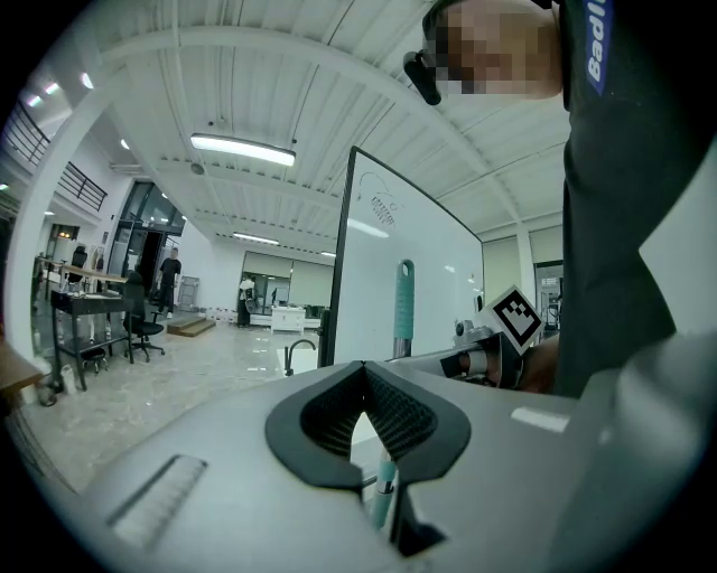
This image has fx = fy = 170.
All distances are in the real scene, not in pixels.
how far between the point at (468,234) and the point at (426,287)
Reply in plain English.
Close to 0.65 meters.
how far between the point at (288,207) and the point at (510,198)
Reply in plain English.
Close to 3.86 meters.
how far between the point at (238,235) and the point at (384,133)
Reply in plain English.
Close to 3.99 meters.
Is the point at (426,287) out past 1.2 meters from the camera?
nope
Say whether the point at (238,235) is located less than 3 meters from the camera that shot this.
nope
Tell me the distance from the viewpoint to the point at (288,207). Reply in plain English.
Close to 3.03 meters.
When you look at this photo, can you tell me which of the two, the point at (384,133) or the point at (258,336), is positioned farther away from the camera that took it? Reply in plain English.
Farther: the point at (258,336)
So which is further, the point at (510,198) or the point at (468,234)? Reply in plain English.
The point at (510,198), by depth.
